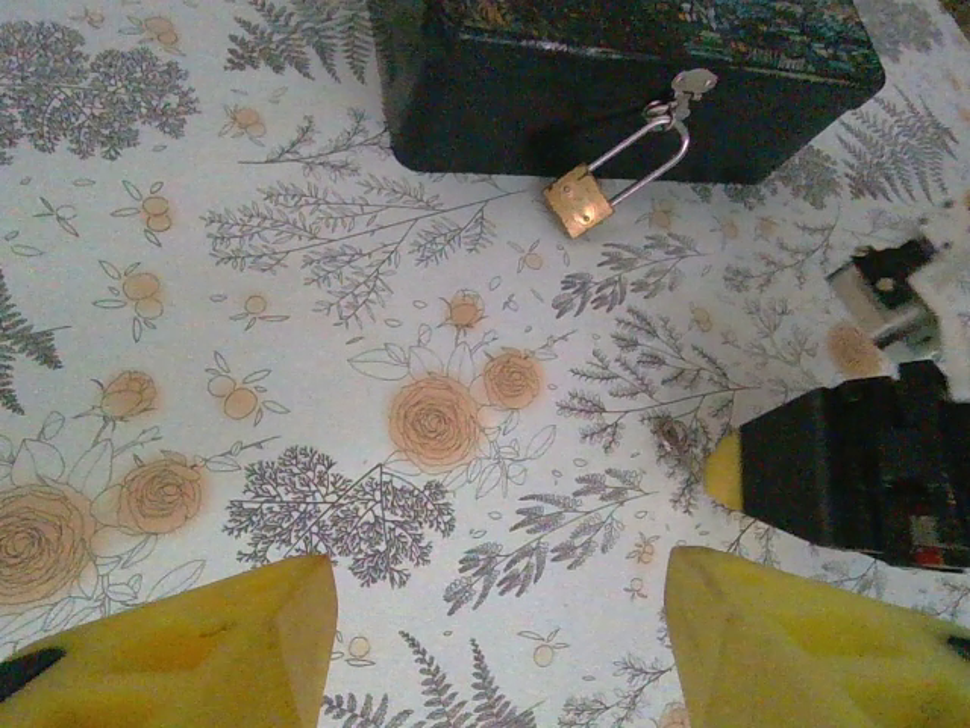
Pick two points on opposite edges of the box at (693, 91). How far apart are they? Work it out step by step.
Actual size ≈ 24.8 cm
Endpoints: (382, 91), (878, 91)
Size in pixels = 878 - 382 = 496 px
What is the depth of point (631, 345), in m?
0.30
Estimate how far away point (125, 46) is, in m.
0.26
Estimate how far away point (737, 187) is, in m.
0.36
